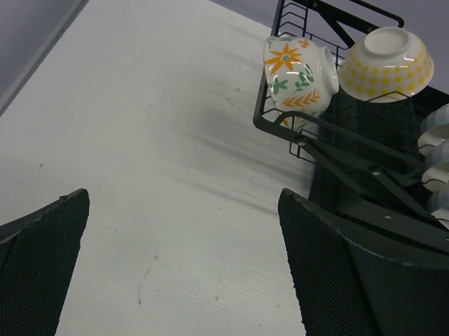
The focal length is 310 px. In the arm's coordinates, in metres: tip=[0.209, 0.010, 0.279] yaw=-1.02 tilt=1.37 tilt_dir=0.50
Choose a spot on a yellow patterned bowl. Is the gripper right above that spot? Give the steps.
Yellow patterned bowl: pixel (389, 62)
Spot straight below the gripper: (129, 287)
Offset right in the picture ≈ 0.284 m
Offset up in the picture ≈ 0.254 m
Picture right, in the arm's axes = (cos(yaw), sin(yaw)) = (cos(-1.02), sin(-1.02)) = (0.523, -0.852)
Picture up, in the arm's axes = (-sin(yaw), cos(yaw)) = (0.852, 0.523)
Move = offset right × picture right + offset up × picture up = 0.284 × (0.523, -0.852) + 0.254 × (0.852, 0.523) = (0.365, -0.109) m
Target = tip + move = (0.209, 0.010) + (0.365, -0.109) = (0.574, -0.099) m
Length of the move = √(0.365² + (-0.109)²) = 0.381 m
Lined up (within 0.02 m)? 0.381 ≥ 0.02, so no
